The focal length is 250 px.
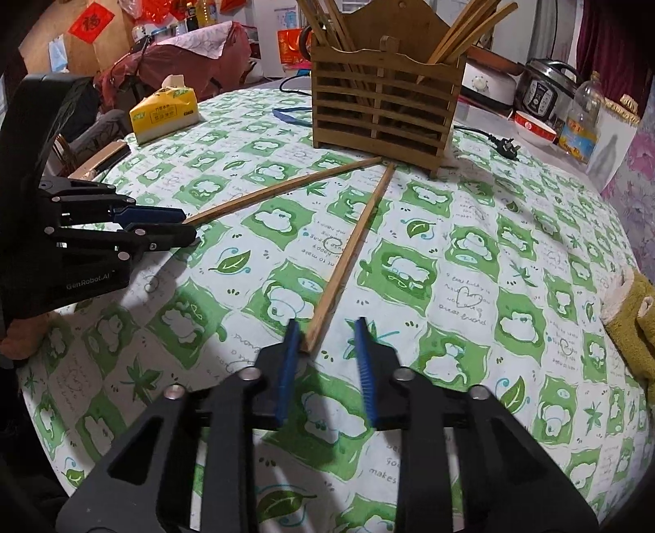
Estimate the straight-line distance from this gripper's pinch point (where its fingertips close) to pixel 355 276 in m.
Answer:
0.038

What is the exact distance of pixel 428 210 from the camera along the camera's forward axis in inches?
7.59

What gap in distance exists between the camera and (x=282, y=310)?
0.135m

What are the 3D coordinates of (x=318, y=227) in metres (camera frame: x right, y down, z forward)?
(-0.007, -0.025, 0.177)

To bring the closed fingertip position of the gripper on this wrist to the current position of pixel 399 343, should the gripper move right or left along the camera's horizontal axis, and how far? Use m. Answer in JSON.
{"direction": "right", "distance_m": 0.036}

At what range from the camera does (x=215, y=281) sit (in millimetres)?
145

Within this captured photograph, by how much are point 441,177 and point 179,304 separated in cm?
25.4

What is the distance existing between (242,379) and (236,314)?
64mm

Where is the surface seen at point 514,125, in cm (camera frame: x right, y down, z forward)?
(52.7, -38.8, 48.6)

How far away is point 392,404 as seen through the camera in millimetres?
66

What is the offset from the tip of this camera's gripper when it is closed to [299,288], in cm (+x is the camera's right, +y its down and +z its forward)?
(-1.8, -2.1, 1.5)

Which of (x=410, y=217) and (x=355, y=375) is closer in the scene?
(x=355, y=375)

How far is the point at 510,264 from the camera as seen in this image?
155mm

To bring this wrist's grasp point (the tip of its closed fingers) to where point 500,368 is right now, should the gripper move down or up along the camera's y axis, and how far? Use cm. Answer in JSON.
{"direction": "down", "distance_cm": 2.2}

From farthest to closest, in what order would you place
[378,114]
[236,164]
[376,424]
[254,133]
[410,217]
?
[254,133]
[236,164]
[378,114]
[410,217]
[376,424]

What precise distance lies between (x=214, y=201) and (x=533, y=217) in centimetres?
31.3

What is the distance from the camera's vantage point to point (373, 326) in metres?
0.129

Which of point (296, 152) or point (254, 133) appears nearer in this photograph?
point (296, 152)

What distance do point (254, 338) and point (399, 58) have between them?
0.241m

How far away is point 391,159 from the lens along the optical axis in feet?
0.811

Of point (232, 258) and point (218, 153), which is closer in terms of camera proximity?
point (232, 258)

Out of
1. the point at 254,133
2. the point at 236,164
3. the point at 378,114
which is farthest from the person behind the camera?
the point at 254,133

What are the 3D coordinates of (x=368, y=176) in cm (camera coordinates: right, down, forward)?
(3.8, -8.1, 22.4)

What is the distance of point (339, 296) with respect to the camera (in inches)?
5.56

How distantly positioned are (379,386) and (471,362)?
2.87 inches

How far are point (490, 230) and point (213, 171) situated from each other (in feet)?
0.871

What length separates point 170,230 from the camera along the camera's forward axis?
0.473ft
